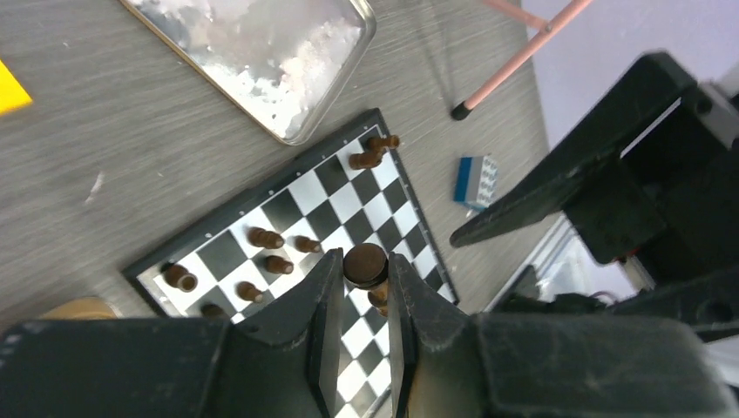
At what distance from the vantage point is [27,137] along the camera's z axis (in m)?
0.235

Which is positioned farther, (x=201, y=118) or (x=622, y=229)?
(x=201, y=118)

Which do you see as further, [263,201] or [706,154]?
[263,201]

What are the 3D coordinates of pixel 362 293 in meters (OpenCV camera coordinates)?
(-0.008, 0.087, 0.398)

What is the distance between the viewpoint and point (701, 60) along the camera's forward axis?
545mm

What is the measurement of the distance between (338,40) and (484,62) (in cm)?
27.6

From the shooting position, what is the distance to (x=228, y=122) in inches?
12.52

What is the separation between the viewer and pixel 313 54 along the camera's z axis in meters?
0.367

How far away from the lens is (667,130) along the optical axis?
16.7cm

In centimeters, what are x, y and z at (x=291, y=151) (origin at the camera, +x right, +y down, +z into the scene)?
(-7.4, -5.5, 35.8)

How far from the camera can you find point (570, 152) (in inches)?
6.79

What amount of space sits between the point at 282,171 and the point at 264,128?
41mm

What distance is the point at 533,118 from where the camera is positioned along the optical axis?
2.212 ft

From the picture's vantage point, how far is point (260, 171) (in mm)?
338

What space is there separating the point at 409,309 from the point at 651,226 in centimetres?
15.2

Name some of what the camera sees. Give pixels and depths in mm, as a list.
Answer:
- silver lid [261,52]: 332 mm

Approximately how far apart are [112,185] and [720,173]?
13.44 inches

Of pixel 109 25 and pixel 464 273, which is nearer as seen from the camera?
pixel 109 25
